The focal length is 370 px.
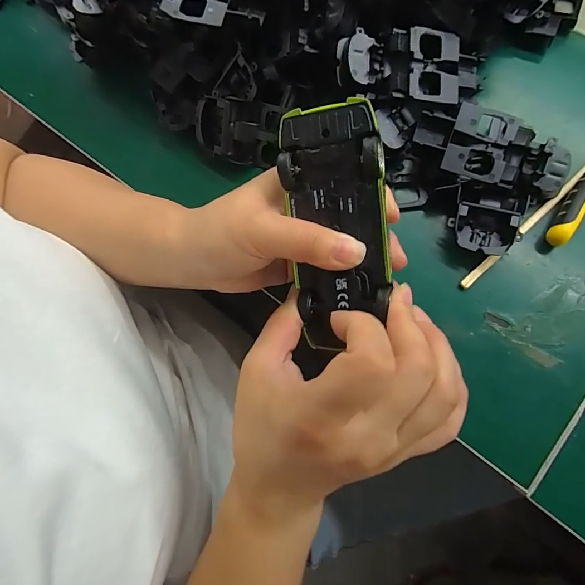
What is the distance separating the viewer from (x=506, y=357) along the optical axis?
0.220 metres

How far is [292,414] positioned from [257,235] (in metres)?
0.087

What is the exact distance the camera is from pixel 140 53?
299 millimetres

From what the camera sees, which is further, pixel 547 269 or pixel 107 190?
pixel 107 190

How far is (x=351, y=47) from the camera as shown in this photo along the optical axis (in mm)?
223

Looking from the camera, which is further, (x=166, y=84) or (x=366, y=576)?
(x=366, y=576)

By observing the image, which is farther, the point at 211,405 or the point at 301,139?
the point at 211,405

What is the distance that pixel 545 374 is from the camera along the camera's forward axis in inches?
8.37

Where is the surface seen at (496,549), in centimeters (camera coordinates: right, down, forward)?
(38.5, 48.1, 67.3)

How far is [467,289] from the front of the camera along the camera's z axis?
0.763 ft

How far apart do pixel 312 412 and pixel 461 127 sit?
19.7 centimetres

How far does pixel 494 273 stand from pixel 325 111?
0.486ft

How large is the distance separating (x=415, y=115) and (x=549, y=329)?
163mm

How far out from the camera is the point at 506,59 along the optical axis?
0.255 meters

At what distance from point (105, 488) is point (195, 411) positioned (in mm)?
115

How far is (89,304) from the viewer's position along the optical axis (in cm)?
23.8

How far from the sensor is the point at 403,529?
39.6 centimetres

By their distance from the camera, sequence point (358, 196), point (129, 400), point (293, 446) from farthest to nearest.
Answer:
1. point (129, 400)
2. point (358, 196)
3. point (293, 446)

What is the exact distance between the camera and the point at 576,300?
0.715ft

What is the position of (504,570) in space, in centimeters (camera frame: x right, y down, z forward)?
(37.2, 48.7, 62.8)

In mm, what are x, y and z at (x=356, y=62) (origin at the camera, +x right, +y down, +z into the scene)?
(41, -146, 227)

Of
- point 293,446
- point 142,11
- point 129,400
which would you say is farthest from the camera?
point 142,11

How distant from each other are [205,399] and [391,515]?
249 mm
